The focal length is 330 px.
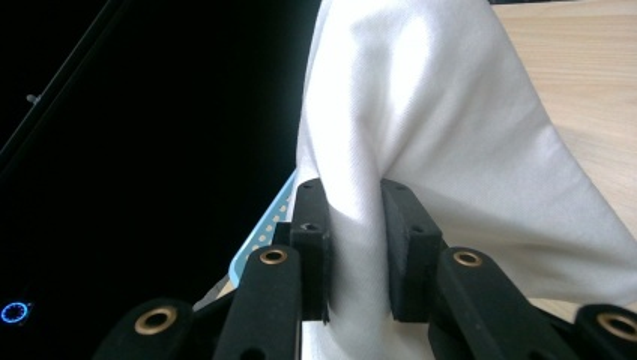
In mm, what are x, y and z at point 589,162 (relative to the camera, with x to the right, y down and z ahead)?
(236, -15, 282)

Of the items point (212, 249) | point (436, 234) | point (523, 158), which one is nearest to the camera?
point (436, 234)

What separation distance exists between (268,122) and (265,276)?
34.93 inches

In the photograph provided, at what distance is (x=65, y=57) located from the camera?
707 millimetres

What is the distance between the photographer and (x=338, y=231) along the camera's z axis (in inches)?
3.37

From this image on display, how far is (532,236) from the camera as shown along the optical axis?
0.377 feet

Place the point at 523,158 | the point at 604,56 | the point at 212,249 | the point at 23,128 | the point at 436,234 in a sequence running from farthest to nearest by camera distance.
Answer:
the point at 212,249, the point at 23,128, the point at 604,56, the point at 523,158, the point at 436,234

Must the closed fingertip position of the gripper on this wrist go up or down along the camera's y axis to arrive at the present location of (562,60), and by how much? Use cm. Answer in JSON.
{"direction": "up", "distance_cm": 13.2}

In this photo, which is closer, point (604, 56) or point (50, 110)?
point (604, 56)

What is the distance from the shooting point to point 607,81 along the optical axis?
30.3 cm

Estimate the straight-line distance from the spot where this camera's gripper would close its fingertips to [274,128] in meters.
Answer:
0.850

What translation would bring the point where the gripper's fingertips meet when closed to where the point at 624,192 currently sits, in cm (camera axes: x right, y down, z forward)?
(23.4, 0.4, 14.5)

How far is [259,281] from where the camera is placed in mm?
63

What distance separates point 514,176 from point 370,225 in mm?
73

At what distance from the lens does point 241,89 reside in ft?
2.818

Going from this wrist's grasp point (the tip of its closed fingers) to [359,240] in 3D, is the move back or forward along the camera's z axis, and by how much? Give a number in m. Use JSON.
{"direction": "back", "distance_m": 0.030}

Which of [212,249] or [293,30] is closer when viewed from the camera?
[293,30]

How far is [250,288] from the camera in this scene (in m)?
0.061

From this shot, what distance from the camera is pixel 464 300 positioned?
0.057 metres

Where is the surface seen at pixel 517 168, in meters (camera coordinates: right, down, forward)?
(0.075, -0.004, 0.122)

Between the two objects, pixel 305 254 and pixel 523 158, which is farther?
pixel 523 158

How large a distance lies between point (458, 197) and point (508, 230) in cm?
2.1

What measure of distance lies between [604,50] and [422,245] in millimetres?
383

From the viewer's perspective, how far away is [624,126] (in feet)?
0.911

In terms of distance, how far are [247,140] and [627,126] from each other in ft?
2.608

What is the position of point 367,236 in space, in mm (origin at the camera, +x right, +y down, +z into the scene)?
(12, 14, 83)

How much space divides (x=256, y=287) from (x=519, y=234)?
0.103 m
